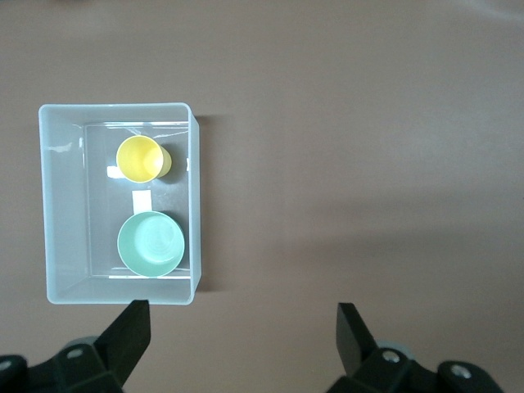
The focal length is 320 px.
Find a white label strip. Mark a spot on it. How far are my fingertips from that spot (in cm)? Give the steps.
Where the fingertips would meet: pixel (244, 319), depth ≈ 16.4 cm
White label strip: pixel (141, 196), depth ≈ 60.4 cm
Forward = object depth - fingertip depth = 60.4 - 16.4 = 44.0 cm
Right of the fingertips ≈ -22.5 cm
Down from the fingertips ≈ -6.8 cm
Straight-line distance = √(forward² + right² + down²) = √(44.0² + (-22.5)² + (-6.8)²) = 49.9 cm
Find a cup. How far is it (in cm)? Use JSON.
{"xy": [142, 160], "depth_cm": 57.9}
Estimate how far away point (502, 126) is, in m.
0.58
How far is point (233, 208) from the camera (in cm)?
60.0
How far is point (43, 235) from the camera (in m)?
0.61
